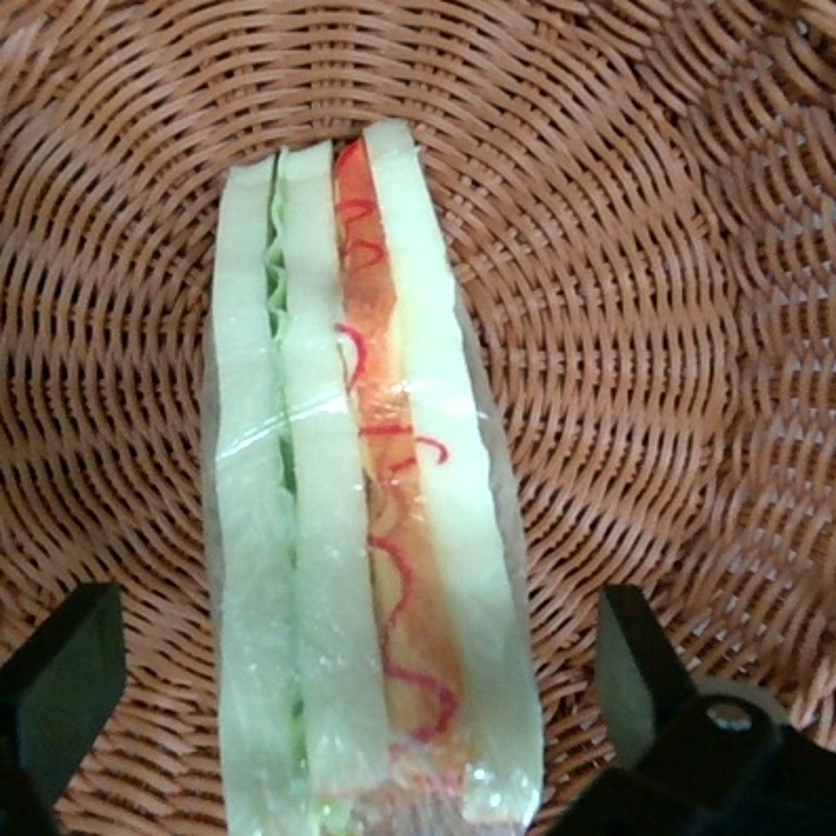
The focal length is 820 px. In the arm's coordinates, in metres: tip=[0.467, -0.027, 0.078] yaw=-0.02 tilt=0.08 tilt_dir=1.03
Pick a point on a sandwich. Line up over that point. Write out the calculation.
Sandwich: at (369, 523)
Going straight down, the gripper lands at: (366, 603)
Offset right in the image ≈ 0.002 m
Offset up in the image ≈ 0.023 m
Image right, in the arm's axes = (cos(yaw), sin(yaw)) = (cos(-0.02), sin(-0.02)) = (1.000, -0.020)
Image up, in the arm's axes = (-sin(yaw), cos(yaw)) = (0.020, 1.000)
Move = offset right · image right + offset up · image up = 0.002 · (1.000, -0.020) + 0.023 · (0.020, 1.000) = (0.002, 0.023) m
Goal = tip + move = (0.467, -0.027) + (0.002, 0.023) = (0.469, -0.004) m
Distance to move = √(0.002² + 0.023²) = 0.023 m
Lined up before the move (within 0.02 m)? 0.023 ≥ 0.02, so no
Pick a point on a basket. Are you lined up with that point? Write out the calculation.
Basket: at (759, 205)
Going straight down, the gripper lands at: (366, 603)
Offset right in the image ≈ 0.100 m
Offset up in the image ≈ 0.081 m
Image right, in the arm's axes = (cos(yaw), sin(yaw)) = (cos(-0.02), sin(-0.02)) = (1.000, -0.020)
Image up, in the arm's axes = (-sin(yaw), cos(yaw)) = (0.020, 1.000)
Move = offset right · image right + offset up · image up = 0.100 · (1.000, -0.020) + 0.081 · (0.020, 1.000) = (0.102, 0.079) m
Goal = tip + move = (0.467, -0.027) + (0.102, 0.079) = (0.569, 0.052) m
Distance to move = √(0.102² + 0.079²) = 0.129 m
Lined up (within 0.02 m)? 0.129 ≥ 0.02, so no
